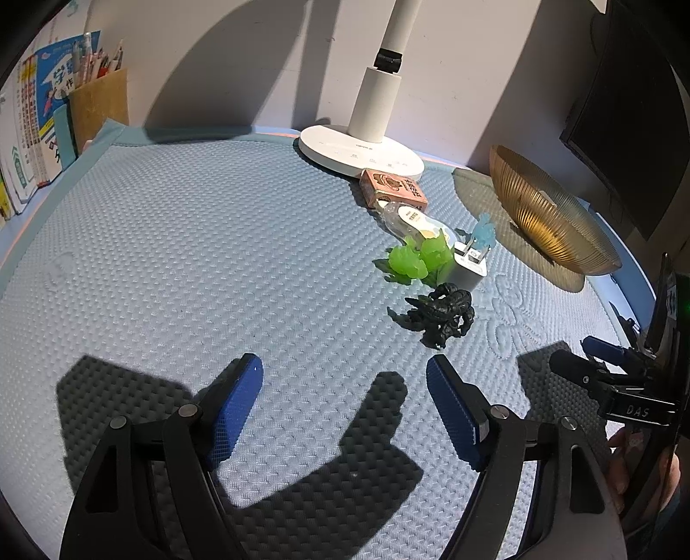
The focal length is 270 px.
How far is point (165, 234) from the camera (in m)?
0.15
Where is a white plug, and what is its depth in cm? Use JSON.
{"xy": [470, 269], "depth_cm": 15.9}
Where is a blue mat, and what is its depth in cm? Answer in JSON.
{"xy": [173, 259], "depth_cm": 14.4}
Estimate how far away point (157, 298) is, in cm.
12.5
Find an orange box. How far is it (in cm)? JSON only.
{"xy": [393, 190], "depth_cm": 21.8}
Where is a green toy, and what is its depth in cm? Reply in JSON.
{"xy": [412, 261], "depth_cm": 16.4}
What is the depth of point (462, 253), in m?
0.17
